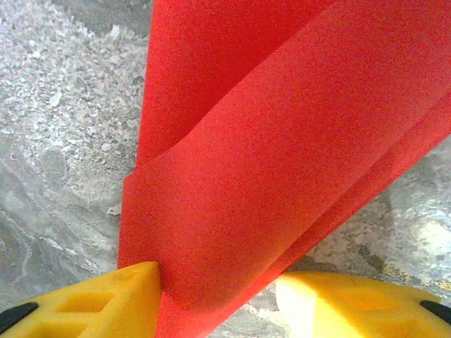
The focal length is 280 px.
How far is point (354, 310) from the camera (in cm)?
6.0
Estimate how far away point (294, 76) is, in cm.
6.1
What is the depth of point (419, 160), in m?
0.065
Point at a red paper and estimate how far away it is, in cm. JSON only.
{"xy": [309, 127], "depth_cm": 6.4}
